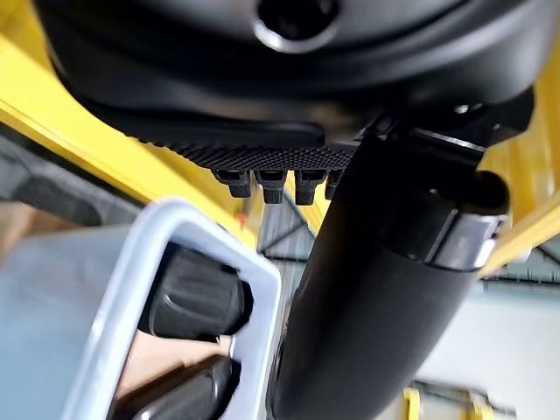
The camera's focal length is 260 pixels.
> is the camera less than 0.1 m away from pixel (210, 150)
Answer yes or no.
yes
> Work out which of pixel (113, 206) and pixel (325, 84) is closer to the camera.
pixel (325, 84)
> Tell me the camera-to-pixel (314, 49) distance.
0.044 m
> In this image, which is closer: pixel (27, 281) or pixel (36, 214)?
pixel (27, 281)
